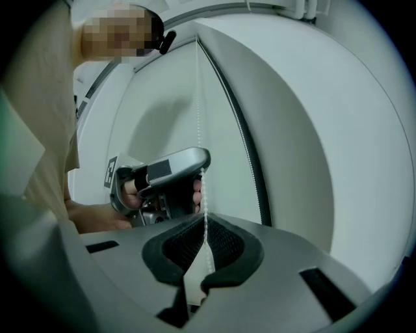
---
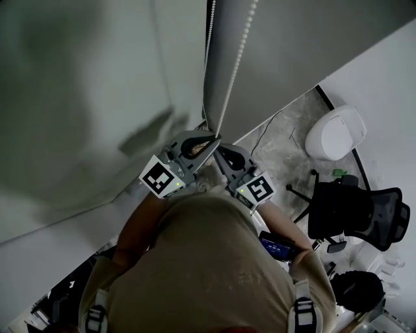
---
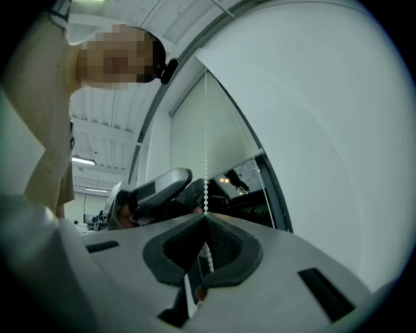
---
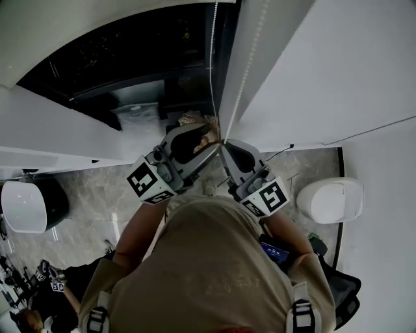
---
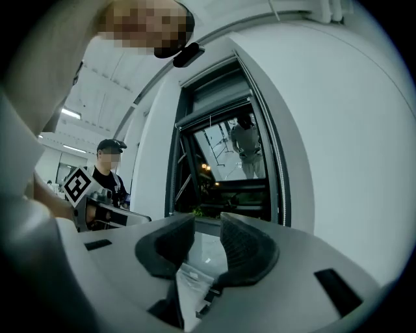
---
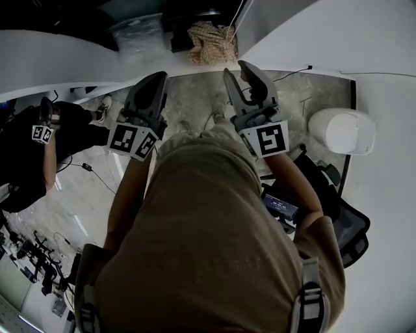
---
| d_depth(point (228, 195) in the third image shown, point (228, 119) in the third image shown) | 0.740 metres. |
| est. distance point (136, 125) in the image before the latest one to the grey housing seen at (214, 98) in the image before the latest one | 1.343 metres. |
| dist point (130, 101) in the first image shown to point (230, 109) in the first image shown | 0.771 metres. |
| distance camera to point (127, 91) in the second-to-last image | 1.246 metres. |
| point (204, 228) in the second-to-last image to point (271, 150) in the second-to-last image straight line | 0.573 metres. |
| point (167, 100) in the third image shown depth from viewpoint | 1.106 metres. |
